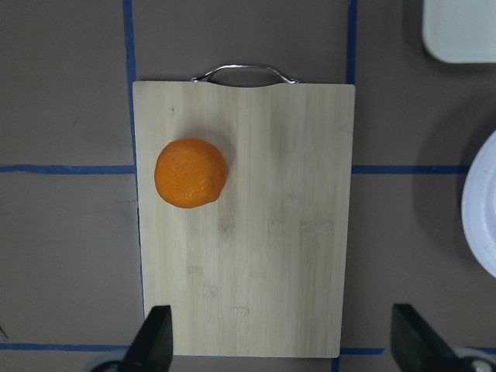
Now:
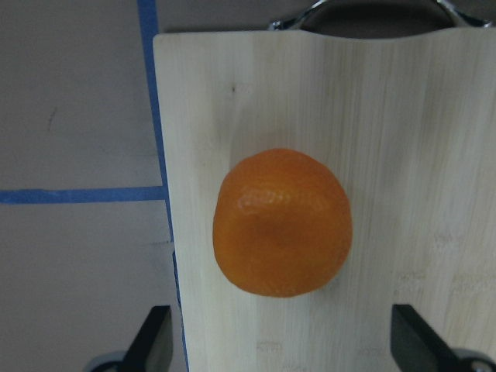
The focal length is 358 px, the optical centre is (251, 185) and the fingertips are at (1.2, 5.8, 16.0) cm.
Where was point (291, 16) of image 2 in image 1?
[202, 75]
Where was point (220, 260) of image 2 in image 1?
[157, 184]
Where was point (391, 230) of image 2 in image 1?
[262, 191]
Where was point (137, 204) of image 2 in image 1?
[118, 176]
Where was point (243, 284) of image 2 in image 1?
[167, 195]
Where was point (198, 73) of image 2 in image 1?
[154, 101]
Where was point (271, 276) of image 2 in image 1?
[180, 190]
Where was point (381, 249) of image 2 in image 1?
[257, 203]
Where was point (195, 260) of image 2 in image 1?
[150, 208]
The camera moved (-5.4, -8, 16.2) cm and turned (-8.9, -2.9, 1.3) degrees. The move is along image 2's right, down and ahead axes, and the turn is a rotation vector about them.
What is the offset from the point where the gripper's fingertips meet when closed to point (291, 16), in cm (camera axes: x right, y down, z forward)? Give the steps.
Same point in image 1: (202, 75)
Lens distortion: small
With the camera's turn undone = (202, 75) rotated by (8.9, 2.9, -1.3) degrees = (215, 12)
Shift in x = 215 − 291 = -76 px
Pixels from centre = 215 − 251 = -36 px
Depth = (focal length × move right − pixels from centre × move ahead) / shift = (358 × (-5.4) − (-36) × 16.2) / (-76) = (-1933.2 − (-583.2)) / (-76) = -1350 / (-76) = 17.8 cm
Right of the camera = (x − centre x) × depth / focal length = (291 − 251) × 17.8 / 358 = 2.0 cm
Down from the camera = (y − centre y) × depth / focal length = (16 − 185) × 17.8 / 358 = -8.4 cm
Offset = (right, down, depth) − fingertips = (2.0, -8.4, 17.8) − (1.2, 5.8, 16.0) = (0.8, -14.2, 1.8) cm
Is that point where the fingertips would close? no
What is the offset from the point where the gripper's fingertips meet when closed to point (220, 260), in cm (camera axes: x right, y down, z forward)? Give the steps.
Same point in image 1: (157, 184)
Lens distortion: small
With the camera's turn undone = (157, 184) rotated by (8.9, 2.9, -1.3) degrees = (175, 130)
Shift in y = 130 − 260 = -130 px
Pixels from centre = 130 − 185 = -55 px
Depth = (focal length × move down − pixels from centre × move ahead) / shift = (358 × (-8) − (-55) × 16.2) / (-130) = (-2864 − (-891)) / (-130) = -1973 / (-130) = 15.2 cm
Right of the camera = (x − centre x) × depth / focal length = (220 − 251) × 15.2 / 358 = -1.3 cm
Down from the camera = (y − centre y) × depth / focal length = (260 − 185) × 15.2 / 358 = 3.2 cm
Offset = (right, down, depth) − fingertips = (-1.3, 3.2, 15.2) − (1.2, 5.8, 16.0) = (-2.5, -2.6, -0.8) cm
Is that point where the fingertips would close? no
